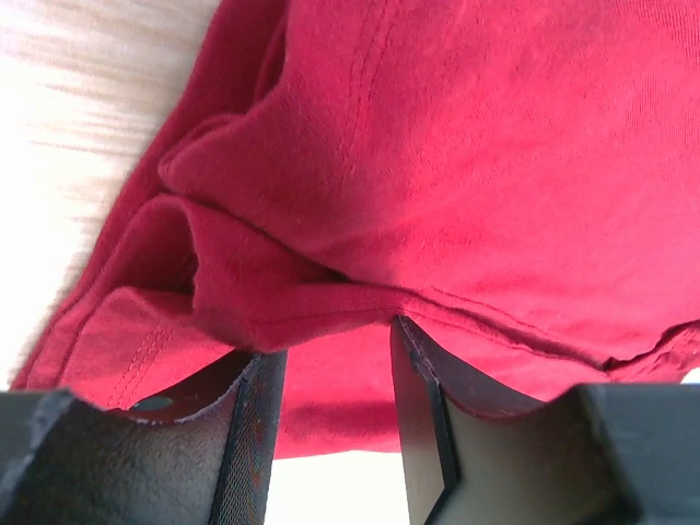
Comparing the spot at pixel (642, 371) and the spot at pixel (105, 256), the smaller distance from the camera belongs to the spot at pixel (105, 256).
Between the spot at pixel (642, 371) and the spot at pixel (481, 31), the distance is 36.8 centimetres.
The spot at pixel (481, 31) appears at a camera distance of 10.8 centimetres.
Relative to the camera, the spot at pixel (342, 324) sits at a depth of 13.9 centimetres.
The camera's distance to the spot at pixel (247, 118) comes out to 9.2 centimetres.
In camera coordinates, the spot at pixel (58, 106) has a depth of 8.2 centimetres.
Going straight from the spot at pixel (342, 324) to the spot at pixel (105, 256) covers 7.0 centimetres.
